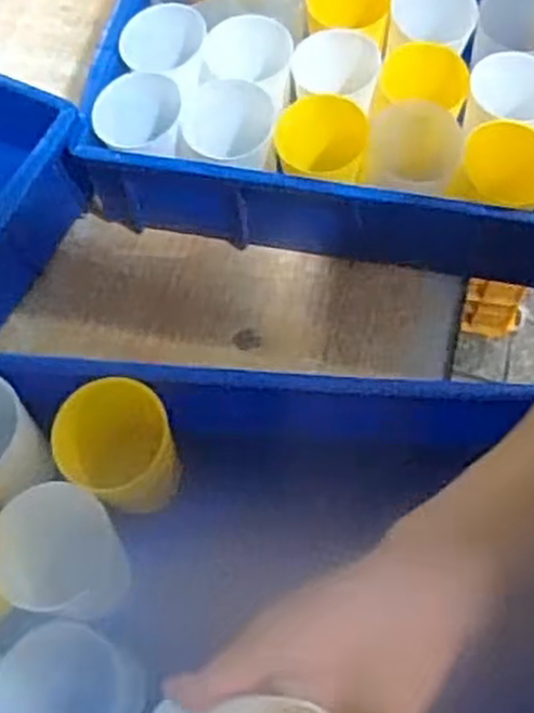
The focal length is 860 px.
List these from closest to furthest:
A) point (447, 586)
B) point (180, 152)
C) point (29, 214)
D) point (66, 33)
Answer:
point (447, 586) → point (180, 152) → point (29, 214) → point (66, 33)

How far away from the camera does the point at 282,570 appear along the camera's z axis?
544mm

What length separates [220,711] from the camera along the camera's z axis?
40.1 centimetres

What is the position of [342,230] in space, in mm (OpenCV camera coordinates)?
(53, -88, 592)

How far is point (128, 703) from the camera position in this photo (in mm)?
514

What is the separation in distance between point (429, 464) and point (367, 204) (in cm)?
16.9

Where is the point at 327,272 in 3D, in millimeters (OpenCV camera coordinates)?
(46, -64, 640)

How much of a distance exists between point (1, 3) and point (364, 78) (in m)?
0.37

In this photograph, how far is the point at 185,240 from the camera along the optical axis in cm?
65.7

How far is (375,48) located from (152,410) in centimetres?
30.1

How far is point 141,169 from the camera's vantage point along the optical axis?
0.57 metres

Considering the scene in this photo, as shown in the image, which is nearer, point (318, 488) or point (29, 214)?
point (318, 488)

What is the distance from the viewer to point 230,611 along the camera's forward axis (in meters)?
0.54

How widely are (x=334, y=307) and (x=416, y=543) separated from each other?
27.5cm

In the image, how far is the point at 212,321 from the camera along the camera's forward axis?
633 mm

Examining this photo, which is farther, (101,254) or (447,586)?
(101,254)

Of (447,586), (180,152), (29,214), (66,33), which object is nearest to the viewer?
(447,586)

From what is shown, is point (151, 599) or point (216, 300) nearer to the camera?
point (151, 599)

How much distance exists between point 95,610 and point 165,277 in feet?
0.80

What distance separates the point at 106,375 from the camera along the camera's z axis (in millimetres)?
504

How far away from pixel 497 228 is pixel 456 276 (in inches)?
2.96

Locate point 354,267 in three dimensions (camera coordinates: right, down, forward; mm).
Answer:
(66, -67, 637)

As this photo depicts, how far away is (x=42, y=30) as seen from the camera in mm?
733
